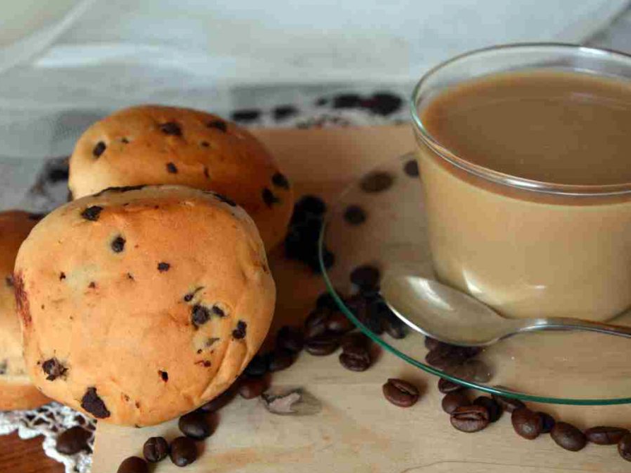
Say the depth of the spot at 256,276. Close to 13.7 inches.
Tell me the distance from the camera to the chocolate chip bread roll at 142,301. It's 13.2 inches away.
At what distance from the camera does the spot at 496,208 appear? 14.2 inches, roughly.
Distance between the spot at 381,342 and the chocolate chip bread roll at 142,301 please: They're about 3.3 inches apart.
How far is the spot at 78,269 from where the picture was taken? Looks like 13.3 inches.
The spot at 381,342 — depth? Somewhere near 14.7 inches.
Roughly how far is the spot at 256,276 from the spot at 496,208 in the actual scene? Roughly 3.1 inches.
